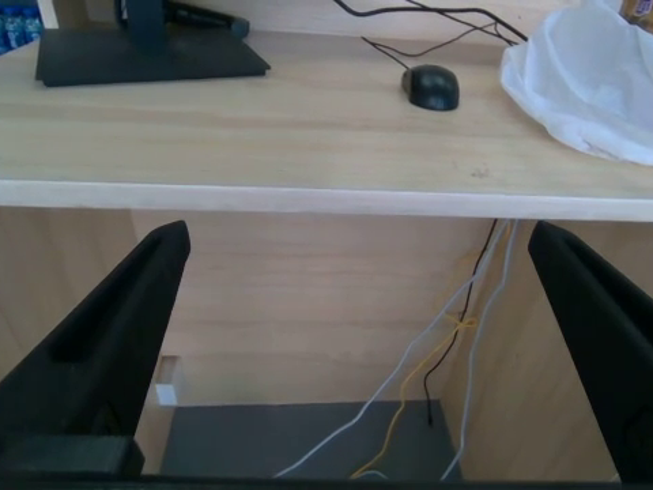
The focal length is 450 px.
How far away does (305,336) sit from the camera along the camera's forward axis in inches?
41.82

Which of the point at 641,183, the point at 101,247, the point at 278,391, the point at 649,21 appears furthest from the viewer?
the point at 278,391

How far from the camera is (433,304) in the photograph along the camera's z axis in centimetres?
101.0

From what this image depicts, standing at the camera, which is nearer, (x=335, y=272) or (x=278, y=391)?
(x=335, y=272)

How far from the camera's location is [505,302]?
884mm

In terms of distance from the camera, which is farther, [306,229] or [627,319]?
[306,229]

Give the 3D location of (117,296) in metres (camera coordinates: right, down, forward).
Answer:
(-0.047, 0.012, 0.099)

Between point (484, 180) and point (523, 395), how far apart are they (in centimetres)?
66.3

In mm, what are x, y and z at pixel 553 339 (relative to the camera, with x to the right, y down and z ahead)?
(387, 162, 746)

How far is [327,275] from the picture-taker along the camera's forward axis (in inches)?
37.12

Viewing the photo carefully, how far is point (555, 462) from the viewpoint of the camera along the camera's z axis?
741 millimetres

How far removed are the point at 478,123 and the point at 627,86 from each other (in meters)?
0.120

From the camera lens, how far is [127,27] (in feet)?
1.760

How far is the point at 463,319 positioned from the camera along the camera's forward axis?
3.349 ft

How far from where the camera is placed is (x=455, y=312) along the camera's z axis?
101.1 centimetres

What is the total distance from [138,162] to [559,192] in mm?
303

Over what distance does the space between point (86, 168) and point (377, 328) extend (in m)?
0.848

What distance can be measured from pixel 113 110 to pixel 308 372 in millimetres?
900

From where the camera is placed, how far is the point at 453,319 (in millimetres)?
1025

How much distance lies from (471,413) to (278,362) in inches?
19.10

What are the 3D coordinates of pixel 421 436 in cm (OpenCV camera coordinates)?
(24.6, 50.0, 113.7)

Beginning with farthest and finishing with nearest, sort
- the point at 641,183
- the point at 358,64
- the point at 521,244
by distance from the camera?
the point at 521,244 > the point at 358,64 > the point at 641,183

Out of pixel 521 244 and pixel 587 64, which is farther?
pixel 521 244
